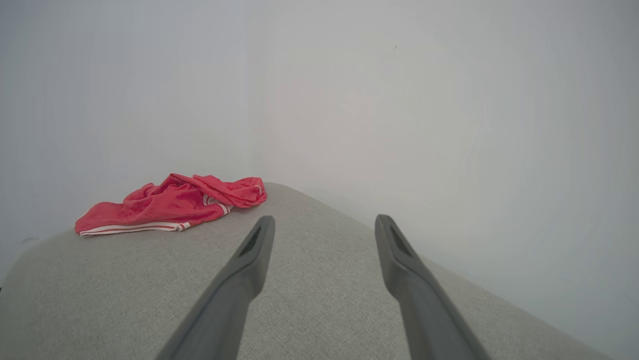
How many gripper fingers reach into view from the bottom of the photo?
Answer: two
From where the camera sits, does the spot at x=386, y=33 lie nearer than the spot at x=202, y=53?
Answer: yep
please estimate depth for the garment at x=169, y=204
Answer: approximately 402 mm
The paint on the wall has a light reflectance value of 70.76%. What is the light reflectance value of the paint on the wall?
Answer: 70.76%
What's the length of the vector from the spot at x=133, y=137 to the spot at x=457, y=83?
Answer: approximately 892 mm
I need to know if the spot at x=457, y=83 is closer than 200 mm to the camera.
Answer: nope
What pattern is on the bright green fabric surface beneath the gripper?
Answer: The surface is grey, not green, and looks plain
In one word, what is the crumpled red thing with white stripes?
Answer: clothing
